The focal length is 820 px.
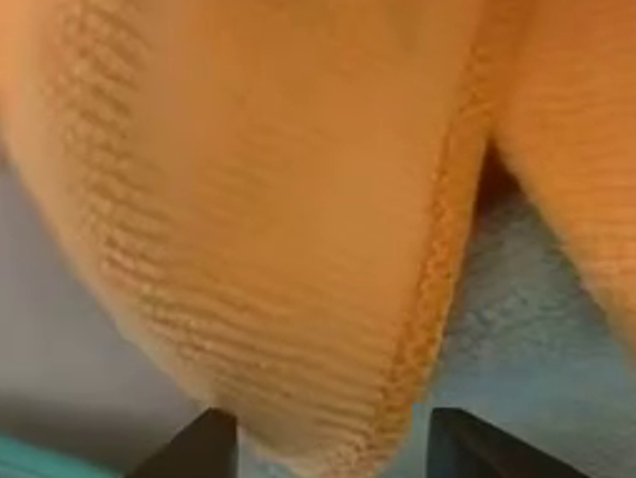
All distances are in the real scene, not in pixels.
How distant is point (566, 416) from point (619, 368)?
0.036 ft

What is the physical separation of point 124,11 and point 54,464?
75mm

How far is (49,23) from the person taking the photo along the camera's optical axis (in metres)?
0.079

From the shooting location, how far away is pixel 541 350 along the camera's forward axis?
12.2cm

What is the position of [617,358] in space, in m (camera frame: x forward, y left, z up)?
(0.125, -0.045, -0.018)

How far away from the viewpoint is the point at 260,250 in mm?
94

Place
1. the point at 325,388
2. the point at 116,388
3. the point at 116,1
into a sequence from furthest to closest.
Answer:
1. the point at 116,388
2. the point at 325,388
3. the point at 116,1

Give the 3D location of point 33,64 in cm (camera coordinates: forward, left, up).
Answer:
(8.1, 2.9, 1.7)

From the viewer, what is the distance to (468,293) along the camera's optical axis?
0.383 feet

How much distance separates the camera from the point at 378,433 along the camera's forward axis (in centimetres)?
10.3

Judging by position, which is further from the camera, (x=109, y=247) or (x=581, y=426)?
(x=581, y=426)

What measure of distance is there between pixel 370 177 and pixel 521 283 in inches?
1.29

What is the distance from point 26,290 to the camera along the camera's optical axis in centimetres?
12.0

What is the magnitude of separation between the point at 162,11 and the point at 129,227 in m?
0.023

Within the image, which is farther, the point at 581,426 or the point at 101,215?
the point at 581,426

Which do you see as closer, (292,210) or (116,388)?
(292,210)

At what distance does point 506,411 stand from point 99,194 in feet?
0.243

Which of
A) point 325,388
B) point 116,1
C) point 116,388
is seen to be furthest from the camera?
point 116,388

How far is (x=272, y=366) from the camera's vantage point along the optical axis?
9.7 centimetres

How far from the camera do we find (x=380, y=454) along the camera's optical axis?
0.105 m

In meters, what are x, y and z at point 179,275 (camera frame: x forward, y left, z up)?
(0.091, 0.016, -0.004)

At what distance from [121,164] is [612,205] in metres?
0.058

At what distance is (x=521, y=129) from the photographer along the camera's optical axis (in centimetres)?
10.3
